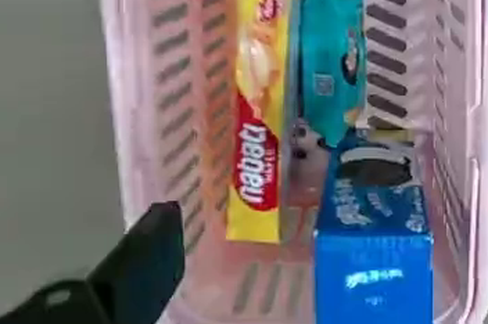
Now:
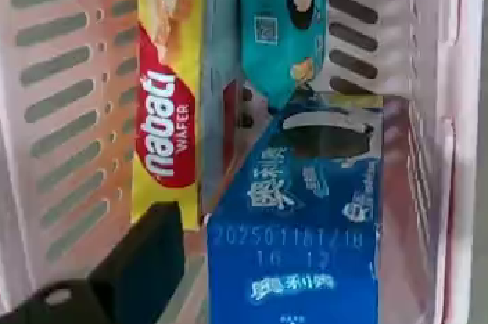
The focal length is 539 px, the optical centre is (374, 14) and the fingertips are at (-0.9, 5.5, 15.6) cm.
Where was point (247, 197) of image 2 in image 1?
[337, 217]
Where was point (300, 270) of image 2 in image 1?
[379, 267]
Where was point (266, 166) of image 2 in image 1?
[341, 194]
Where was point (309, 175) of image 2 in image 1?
[374, 199]
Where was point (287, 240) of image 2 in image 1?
[371, 246]
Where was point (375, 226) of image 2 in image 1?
[429, 235]
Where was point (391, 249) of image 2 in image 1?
[436, 250]
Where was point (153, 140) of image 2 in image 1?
[247, 175]
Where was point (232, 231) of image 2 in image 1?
[332, 241]
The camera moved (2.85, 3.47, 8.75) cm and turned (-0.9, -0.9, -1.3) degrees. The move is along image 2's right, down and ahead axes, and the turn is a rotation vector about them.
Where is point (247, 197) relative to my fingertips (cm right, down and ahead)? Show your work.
Same point in image 1: (337, 217)
Lens distortion: small
Without the rotation = (337, 217) rotated by (0.9, 0.9, 1.3) degrees = (341, 206)
Parallax in x = 341 - 247 = 94 px
Pixels from centre = 341 - 374 = -33 px
Depth = (focal length * move right - pixels from centre * move ahead) / parallax = (539 * 2.85 - (-33) * 8.75) / 94 = (1536.15 - (-288.75)) / 94 = 1824.9 / 94 = 19.4 cm
Right of the camera = (x - centre x) * depth / focal length = (247 - 374) * 19.4 / 539 = -4.6 cm
Down from the camera = (y - centre y) * depth / focal length = (197 - 14) * 19.4 / 539 = 6.6 cm
From the fingertips = (right, down, depth) - fingertips = (-4.6, 6.6, 19.4) - (-0.9, 5.5, 15.6) = (-3.7, 1.1, 3.8) cm
Between the fingers? no
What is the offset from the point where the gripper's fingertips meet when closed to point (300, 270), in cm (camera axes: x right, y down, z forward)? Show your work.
Same point in image 1: (379, 267)
Lens distortion: small
Without the rotation = (379, 267) rotated by (0.9, 0.9, 1.3) degrees = (382, 257)
Parallax in x = 382 - 300 = 82 px
Pixels from centre = 382 - 374 = 8 px
Depth = (focal length * move right - pixels from centre * move ahead) / parallax = (539 * 2.85 - 8 * 8.75) / 82 = (1536.15 - 70) / 82 = 1466.15 / 82 = 17.9 cm
Right of the camera = (x - centre x) * depth / focal length = (300 - 374) * 17.9 / 539 = -2.5 cm
Down from the camera = (y - centre y) * depth / focal length = (270 - 14) * 17.9 / 539 = 8.5 cm
From the fingertips = (right, down, depth) - fingertips = (-2.5, 8.5, 17.9) - (-0.9, 5.5, 15.6) = (-1.6, 3.0, 2.3) cm
Between the fingers? no
